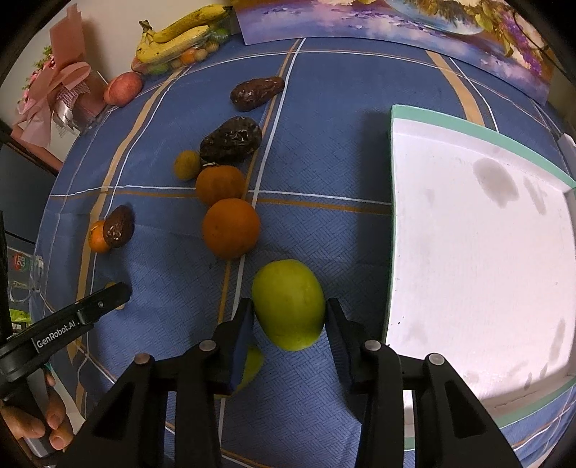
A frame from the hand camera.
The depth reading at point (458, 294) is 0.114 m.
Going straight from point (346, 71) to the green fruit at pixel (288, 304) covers 0.246 m.
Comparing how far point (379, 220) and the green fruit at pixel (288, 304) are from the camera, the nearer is the green fruit at pixel (288, 304).
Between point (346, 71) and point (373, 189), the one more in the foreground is point (373, 189).
